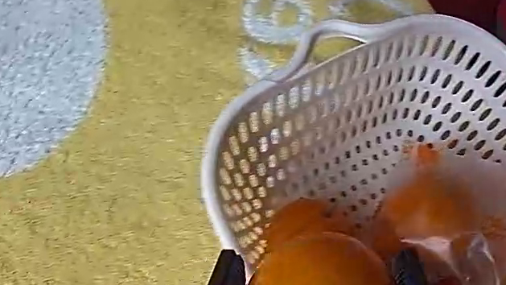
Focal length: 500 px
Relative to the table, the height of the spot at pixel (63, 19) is 0.000 m.
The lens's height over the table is 0.237 m.
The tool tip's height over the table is 0.108 m.
